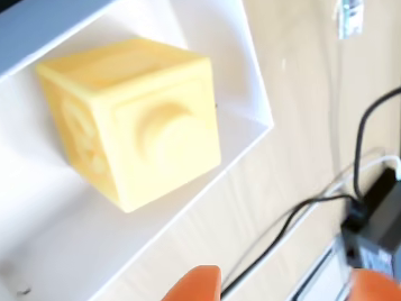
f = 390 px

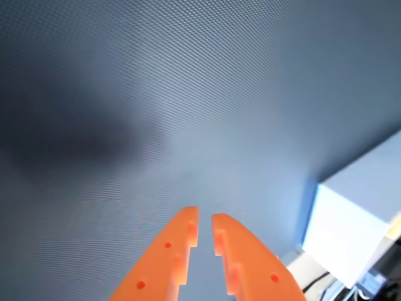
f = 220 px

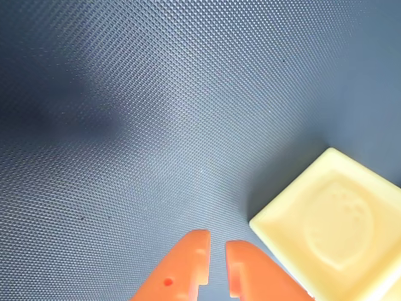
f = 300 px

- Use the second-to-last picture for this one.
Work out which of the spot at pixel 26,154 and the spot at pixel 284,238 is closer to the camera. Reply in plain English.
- The spot at pixel 26,154 is the nearer one.
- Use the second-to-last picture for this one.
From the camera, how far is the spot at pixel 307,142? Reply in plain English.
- It's roughly 24.6 centimetres from the lens.
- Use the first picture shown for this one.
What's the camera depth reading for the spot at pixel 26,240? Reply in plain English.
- The camera is 21.7 centimetres from the spot at pixel 26,240.
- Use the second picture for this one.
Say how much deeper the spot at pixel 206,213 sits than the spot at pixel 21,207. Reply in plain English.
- Around 8.8 centimetres deeper.
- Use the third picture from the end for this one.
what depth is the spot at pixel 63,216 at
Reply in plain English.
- Looks like 22.7 centimetres.
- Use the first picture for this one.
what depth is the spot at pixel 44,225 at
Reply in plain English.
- I'd estimate 22.0 centimetres.
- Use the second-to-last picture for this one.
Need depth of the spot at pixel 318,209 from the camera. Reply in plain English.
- Maybe 32.2 centimetres.
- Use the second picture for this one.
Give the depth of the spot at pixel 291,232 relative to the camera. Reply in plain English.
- Maybe 34.1 centimetres.
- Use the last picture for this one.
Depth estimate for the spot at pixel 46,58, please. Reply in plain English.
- That's 12.3 centimetres.
